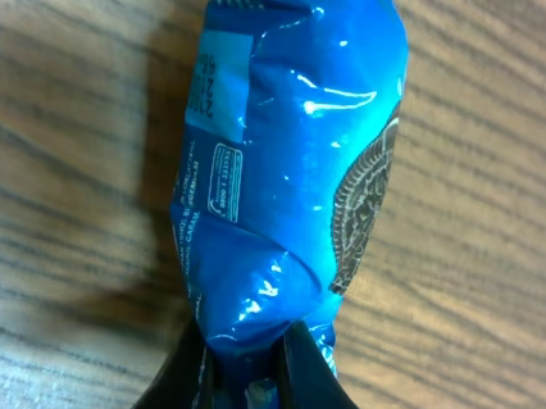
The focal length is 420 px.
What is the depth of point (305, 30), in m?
0.069
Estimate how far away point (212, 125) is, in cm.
7.7
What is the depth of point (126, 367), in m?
0.108
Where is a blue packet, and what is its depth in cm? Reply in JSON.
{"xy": [295, 94], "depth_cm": 7.0}
